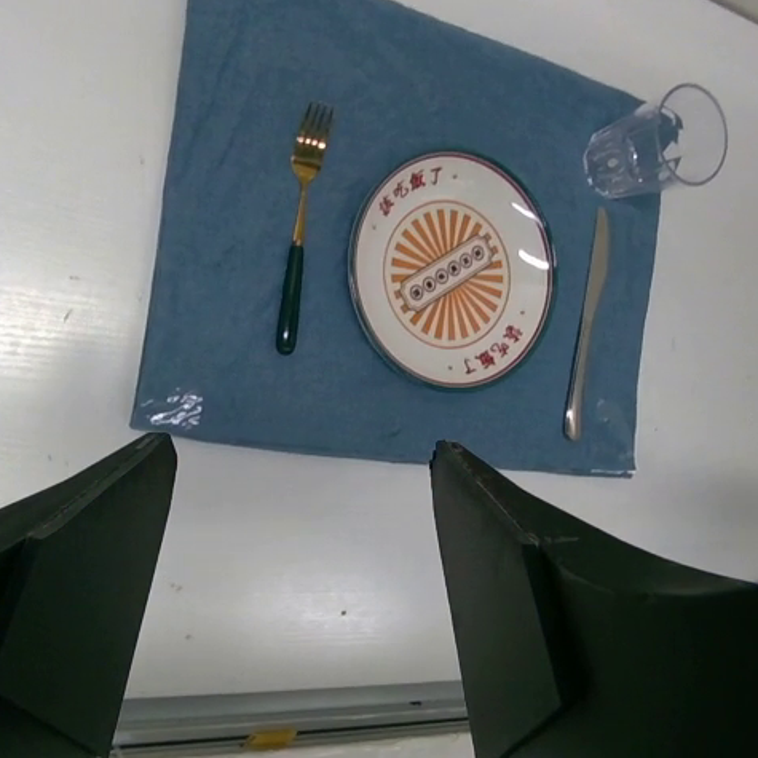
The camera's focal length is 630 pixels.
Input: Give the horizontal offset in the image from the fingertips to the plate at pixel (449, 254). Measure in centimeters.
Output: 10.9 cm to the right.
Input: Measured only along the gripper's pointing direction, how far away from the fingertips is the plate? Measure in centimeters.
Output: It's 33.8 cm.
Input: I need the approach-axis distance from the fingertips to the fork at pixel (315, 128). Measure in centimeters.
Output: About 37.4 cm along the axis.
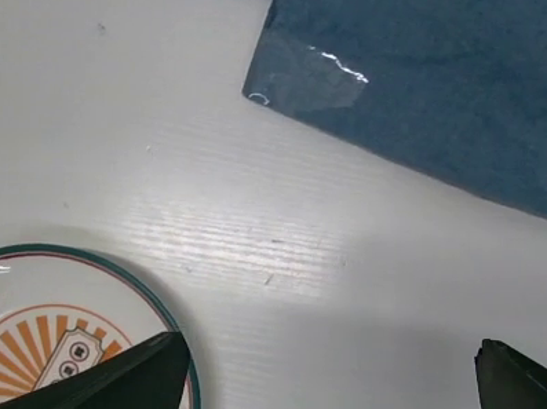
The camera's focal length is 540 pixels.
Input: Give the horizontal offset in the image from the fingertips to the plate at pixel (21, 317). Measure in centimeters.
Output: 20.6 cm to the left.
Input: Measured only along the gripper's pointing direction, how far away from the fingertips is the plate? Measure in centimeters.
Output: It's 12.0 cm.
